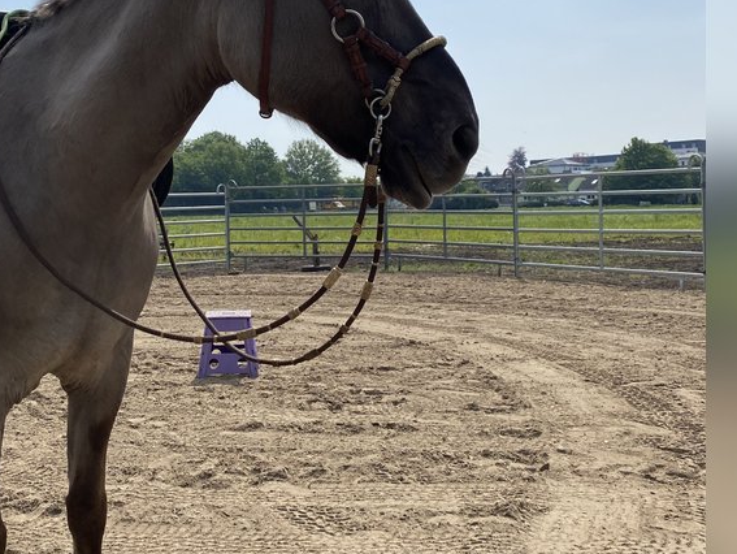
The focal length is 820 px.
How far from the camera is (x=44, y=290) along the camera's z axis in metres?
2.07

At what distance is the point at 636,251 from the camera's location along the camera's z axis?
11.6 m

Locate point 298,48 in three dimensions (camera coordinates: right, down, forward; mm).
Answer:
(-165, -538, 1865)

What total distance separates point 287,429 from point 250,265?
1023 centimetres

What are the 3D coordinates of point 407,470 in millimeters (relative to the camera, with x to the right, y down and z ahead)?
(178, 965, 4404)

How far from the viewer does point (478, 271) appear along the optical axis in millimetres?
14141

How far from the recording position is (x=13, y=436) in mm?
4931

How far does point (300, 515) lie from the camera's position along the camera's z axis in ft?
12.3

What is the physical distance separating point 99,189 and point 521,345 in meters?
6.05

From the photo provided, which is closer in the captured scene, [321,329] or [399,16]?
[399,16]

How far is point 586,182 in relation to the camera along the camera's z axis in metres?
14.7

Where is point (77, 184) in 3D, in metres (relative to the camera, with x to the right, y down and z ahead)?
(-0.76, -0.24, 2.05)

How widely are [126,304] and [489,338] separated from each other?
601 centimetres

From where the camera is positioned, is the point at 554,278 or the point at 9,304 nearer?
the point at 9,304

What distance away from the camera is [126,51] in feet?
6.52

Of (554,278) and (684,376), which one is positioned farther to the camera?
(554,278)

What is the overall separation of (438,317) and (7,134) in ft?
24.5

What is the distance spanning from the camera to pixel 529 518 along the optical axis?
3.80 meters

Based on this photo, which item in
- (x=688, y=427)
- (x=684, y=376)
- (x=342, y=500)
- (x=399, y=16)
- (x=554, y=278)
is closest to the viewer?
(x=399, y=16)

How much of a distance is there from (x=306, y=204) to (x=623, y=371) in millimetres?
9910

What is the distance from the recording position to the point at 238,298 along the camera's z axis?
35.7ft

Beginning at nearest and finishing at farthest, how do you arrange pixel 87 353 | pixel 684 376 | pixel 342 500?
1. pixel 87 353
2. pixel 342 500
3. pixel 684 376

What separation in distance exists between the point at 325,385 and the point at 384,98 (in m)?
4.57
